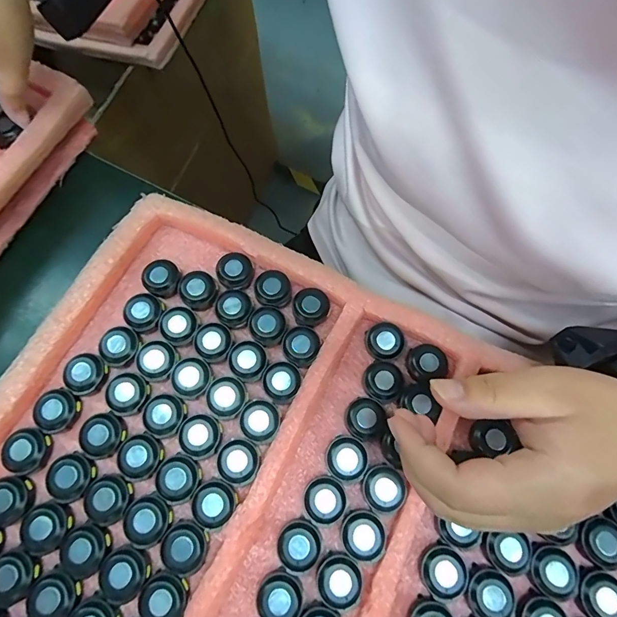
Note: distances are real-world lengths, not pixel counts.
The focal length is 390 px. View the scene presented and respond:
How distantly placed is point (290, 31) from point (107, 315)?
153.8 centimetres

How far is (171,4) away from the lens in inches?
20.90

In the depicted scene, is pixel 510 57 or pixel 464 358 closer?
pixel 510 57

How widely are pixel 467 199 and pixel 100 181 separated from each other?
337 millimetres

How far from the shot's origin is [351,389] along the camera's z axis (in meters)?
0.295

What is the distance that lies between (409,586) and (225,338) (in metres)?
0.209

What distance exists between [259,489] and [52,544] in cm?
13.5

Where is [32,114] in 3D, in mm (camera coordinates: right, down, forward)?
(-236, -166, 332)

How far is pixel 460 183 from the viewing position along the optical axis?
216 millimetres

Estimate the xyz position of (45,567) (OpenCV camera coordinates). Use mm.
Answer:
(-172, 169, 255)

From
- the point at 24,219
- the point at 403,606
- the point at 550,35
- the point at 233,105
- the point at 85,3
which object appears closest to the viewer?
the point at 550,35

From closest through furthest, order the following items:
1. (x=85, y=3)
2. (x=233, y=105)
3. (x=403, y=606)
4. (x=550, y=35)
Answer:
(x=550, y=35), (x=403, y=606), (x=85, y=3), (x=233, y=105)

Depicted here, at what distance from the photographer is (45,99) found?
0.336 metres

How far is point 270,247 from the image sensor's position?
318 mm

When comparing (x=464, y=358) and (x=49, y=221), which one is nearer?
(x=464, y=358)

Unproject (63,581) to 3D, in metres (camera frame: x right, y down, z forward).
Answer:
(-0.155, 0.174, 0.248)

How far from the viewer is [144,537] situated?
0.253 meters

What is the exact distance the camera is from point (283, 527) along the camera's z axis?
0.266 meters

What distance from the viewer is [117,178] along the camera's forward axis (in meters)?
0.383

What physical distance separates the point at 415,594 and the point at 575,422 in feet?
0.559

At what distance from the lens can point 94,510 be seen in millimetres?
258

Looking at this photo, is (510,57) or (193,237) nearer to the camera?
(510,57)

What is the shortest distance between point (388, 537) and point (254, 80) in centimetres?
96.0
